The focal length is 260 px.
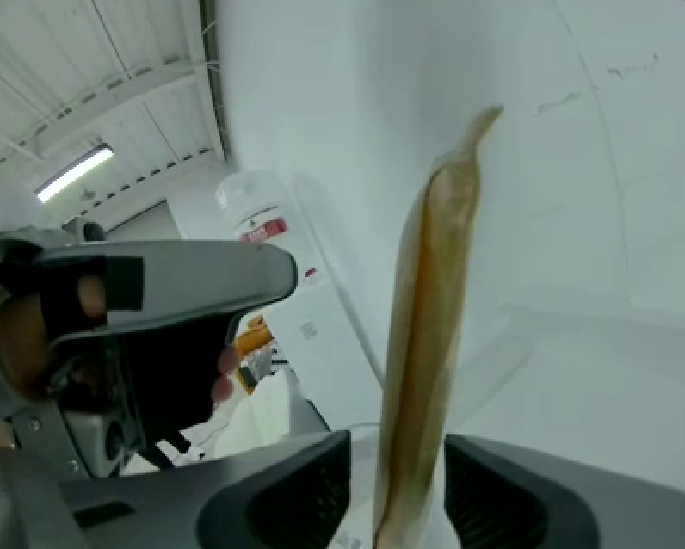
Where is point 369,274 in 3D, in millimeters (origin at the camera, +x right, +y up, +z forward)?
(70, 1, 701)

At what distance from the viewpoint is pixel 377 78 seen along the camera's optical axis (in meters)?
0.356

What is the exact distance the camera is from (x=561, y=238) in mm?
191

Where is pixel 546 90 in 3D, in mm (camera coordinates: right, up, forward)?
(157, 164, 155)

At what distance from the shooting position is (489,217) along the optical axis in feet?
0.888

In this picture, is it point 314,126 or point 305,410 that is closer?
point 314,126

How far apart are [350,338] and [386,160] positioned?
686 mm

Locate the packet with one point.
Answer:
[424, 355]

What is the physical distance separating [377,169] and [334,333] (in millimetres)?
639

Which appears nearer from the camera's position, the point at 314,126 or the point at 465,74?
the point at 465,74

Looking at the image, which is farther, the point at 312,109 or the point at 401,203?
the point at 312,109

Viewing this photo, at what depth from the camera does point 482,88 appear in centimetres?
21.3

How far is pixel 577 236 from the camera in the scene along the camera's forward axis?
0.175 metres

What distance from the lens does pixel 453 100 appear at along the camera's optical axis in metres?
0.254

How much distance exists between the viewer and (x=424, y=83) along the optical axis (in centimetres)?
28.1

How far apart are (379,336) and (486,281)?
0.561 meters

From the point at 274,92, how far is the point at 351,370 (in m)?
1.032

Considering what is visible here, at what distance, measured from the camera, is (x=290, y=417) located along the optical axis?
84.9cm
